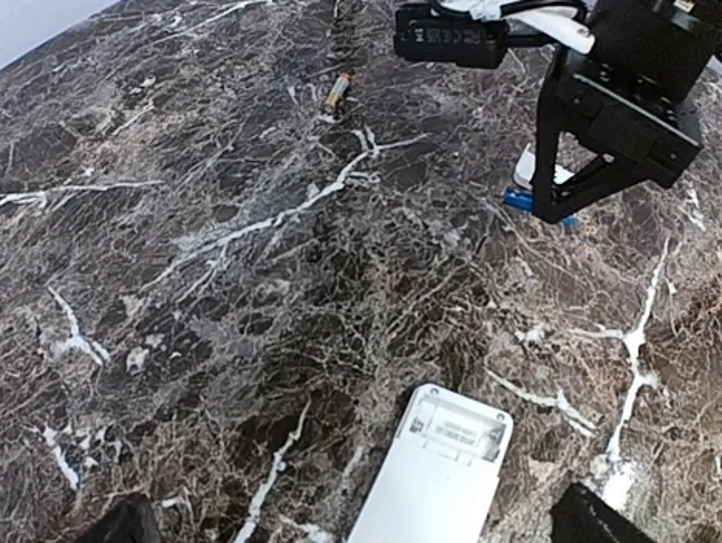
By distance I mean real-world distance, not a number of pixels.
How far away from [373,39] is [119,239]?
290mm

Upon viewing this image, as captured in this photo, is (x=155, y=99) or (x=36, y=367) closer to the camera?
(x=36, y=367)

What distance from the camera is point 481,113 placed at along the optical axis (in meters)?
0.402

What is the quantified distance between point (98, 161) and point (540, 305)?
1.058 ft

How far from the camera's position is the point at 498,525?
23.5 cm

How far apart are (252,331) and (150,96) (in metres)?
0.236

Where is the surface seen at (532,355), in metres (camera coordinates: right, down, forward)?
(0.097, 0.048, 0.288)

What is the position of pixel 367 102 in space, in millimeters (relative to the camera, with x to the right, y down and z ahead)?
(5, -132, 402)

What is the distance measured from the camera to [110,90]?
40.1 centimetres

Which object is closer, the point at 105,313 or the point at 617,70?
the point at 617,70

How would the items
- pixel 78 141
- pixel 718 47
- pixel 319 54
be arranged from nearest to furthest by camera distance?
pixel 718 47
pixel 78 141
pixel 319 54

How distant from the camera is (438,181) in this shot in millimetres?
358

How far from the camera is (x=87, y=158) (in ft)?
1.167

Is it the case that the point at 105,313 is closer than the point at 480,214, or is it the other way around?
the point at 105,313

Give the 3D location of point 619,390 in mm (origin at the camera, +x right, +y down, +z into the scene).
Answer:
(149, 70, 277)

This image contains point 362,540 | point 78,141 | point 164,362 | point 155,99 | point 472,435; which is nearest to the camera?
point 362,540

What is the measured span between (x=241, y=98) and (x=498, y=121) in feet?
0.672

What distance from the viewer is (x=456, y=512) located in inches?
8.76

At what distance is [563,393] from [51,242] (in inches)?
13.04

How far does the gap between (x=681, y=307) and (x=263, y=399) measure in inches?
10.63

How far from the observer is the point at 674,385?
0.278 meters

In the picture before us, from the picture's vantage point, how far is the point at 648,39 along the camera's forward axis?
0.176 m

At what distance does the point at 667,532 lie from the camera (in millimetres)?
230
